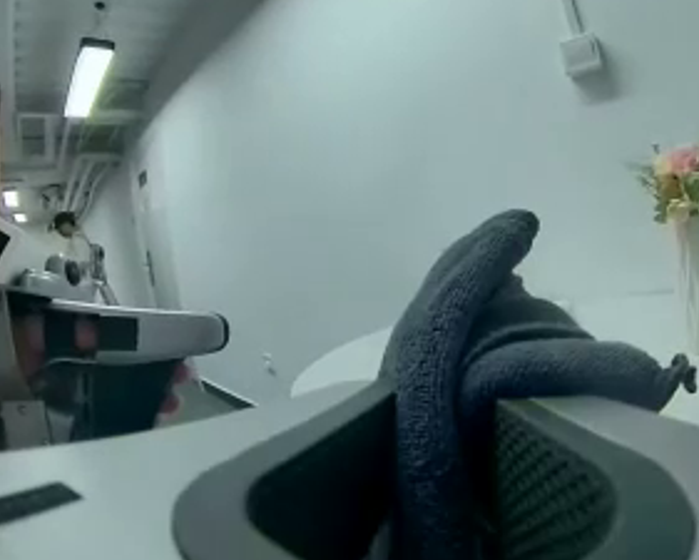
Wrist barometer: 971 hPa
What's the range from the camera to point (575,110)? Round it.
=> Depth: 0.7 meters.
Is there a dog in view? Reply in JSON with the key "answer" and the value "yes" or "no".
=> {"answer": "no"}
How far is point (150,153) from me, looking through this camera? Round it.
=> The depth is 3.0 meters.
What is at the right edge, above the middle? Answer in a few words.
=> A bunch of flowers
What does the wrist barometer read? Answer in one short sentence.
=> The wrist barometer reads 971 hPa.
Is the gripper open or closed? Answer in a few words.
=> Mostly closed, around something
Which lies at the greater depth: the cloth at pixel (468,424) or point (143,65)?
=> The farther one is point (143,65).
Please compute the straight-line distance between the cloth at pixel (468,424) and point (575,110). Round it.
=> About 0.9 meters, straight-line.
